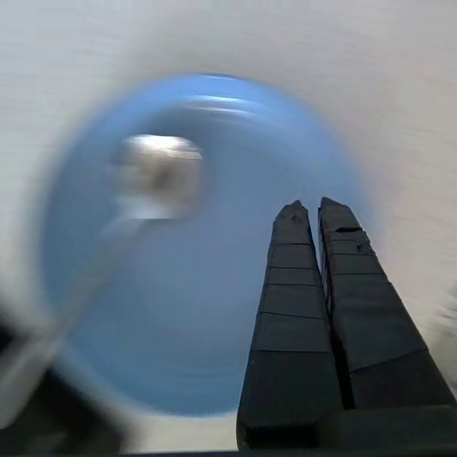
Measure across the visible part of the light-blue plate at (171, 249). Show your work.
Real span ≈ 21.7 cm
Endpoints: (73, 383), (286, 96)
Span in pixels = sqrt((286 - 73)^2 + (383 - 96)^2) = 357 px
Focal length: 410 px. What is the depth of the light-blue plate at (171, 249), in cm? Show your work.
Depth = focal length * real span / span in pixels = 410 * 21.7 / 357 = 24.9 cm
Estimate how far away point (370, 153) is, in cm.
26.0
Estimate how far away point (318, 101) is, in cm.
26.7
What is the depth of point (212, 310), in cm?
25.2
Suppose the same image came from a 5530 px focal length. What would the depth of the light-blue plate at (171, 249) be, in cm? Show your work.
Depth = focal length * real span / span in pixels = 5530 * 21.7 / 357 = 336.1 cm
